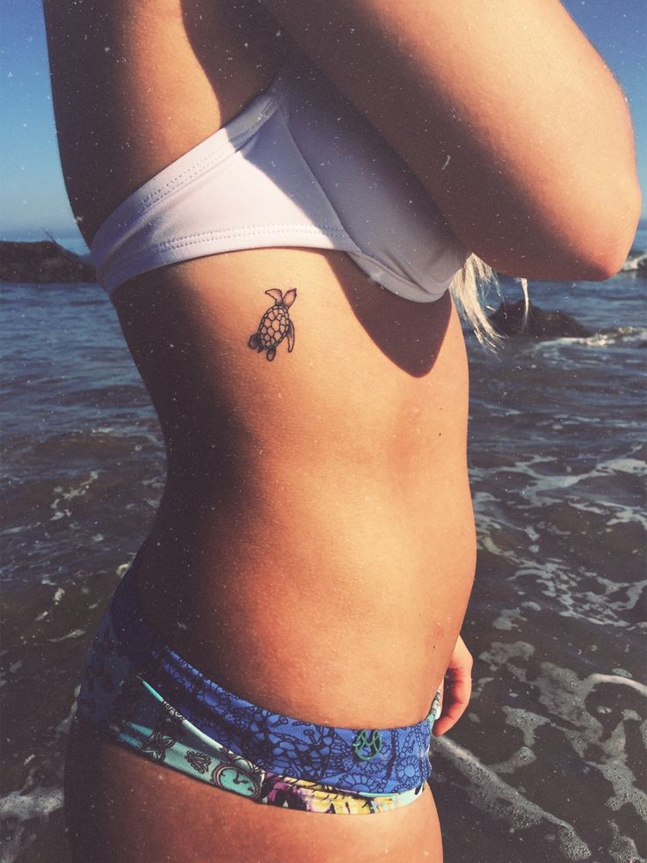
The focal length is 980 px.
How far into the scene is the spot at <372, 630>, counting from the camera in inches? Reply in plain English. 25.7 in.
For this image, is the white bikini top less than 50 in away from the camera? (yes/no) Yes.
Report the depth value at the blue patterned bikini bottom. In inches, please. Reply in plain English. I'd say 24.5 in.
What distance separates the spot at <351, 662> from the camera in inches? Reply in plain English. It's 25.2 in away.
